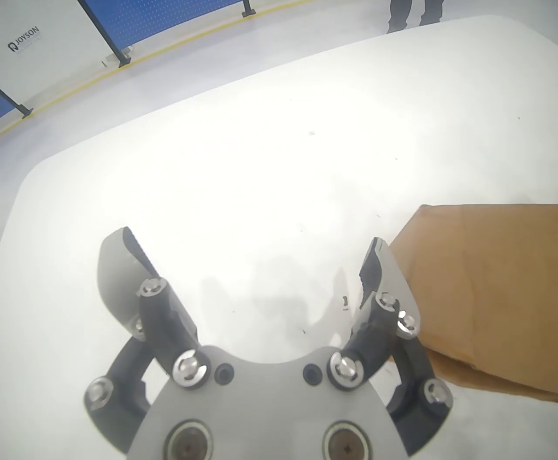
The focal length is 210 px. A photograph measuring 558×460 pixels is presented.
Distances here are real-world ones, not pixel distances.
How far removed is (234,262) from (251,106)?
0.249 metres

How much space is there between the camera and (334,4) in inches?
77.51

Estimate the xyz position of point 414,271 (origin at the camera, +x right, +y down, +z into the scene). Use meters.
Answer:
(0.075, 0.022, 0.106)

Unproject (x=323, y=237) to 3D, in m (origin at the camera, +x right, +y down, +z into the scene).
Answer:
(0.052, 0.007, 0.208)

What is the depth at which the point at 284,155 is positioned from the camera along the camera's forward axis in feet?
0.867

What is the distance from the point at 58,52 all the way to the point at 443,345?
12.488 ft

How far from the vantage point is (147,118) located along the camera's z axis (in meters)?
0.362

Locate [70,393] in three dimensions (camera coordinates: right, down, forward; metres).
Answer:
(-0.199, 0.162, 0.186)

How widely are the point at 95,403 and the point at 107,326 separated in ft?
0.658

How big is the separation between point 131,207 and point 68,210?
126 millimetres

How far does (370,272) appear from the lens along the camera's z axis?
0.345ft

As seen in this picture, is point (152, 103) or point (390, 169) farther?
point (152, 103)

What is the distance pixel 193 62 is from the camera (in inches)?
77.91

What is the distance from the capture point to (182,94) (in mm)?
1765

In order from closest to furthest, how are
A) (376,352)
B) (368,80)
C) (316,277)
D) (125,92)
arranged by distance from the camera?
(376,352) < (316,277) < (368,80) < (125,92)

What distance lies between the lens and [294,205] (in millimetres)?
231

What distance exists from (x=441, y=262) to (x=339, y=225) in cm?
11.1

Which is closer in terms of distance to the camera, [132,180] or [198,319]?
[198,319]

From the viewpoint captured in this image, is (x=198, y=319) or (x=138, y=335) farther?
(x=198, y=319)

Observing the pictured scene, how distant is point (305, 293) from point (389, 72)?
346 millimetres

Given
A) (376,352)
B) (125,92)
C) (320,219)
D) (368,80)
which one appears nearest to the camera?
(376,352)

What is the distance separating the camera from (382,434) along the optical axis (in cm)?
4.7

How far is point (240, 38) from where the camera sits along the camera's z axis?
6.552 feet
